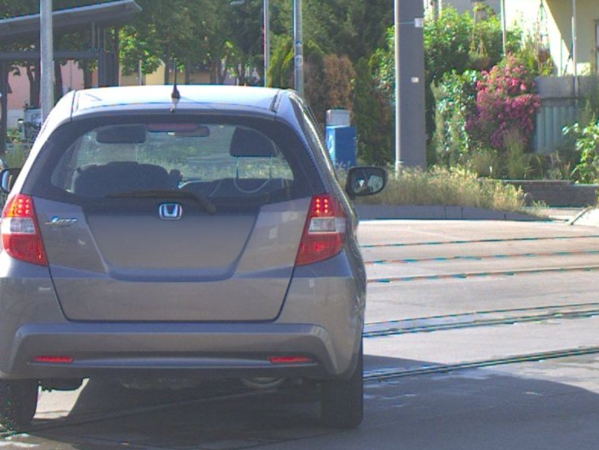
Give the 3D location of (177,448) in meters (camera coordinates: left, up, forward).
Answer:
(0.52, -0.95, 11.29)

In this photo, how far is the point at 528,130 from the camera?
43188 millimetres

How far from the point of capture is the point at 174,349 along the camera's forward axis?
10.8 meters

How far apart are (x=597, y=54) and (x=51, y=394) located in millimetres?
32896

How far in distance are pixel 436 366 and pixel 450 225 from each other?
44.5 feet

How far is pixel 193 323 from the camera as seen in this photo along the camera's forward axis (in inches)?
427

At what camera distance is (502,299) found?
18.6m

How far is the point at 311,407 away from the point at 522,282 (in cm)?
880

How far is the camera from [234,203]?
12382mm

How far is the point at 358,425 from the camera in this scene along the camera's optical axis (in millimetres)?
11286

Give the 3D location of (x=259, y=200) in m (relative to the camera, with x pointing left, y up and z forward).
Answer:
(0.19, 0.11, 12.36)

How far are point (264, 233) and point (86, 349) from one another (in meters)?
0.90

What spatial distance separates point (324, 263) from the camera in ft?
36.3

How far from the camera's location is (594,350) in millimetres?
15193

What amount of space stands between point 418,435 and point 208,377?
130cm

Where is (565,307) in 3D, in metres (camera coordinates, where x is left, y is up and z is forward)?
(-1.78, -0.55, 17.83)

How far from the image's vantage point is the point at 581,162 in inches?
1574
